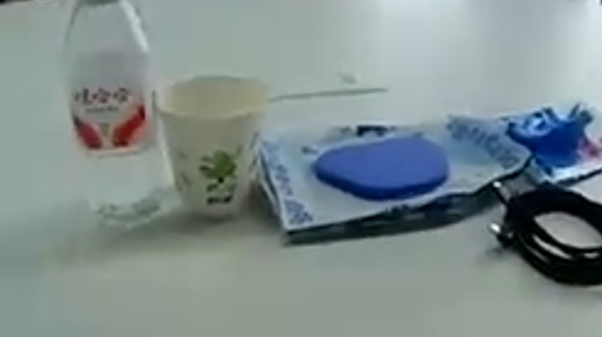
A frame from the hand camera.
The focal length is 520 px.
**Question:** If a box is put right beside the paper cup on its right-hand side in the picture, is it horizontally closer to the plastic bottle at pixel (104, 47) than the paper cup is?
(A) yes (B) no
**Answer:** (B)

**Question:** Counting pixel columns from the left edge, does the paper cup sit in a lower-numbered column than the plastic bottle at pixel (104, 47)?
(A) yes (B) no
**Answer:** (B)

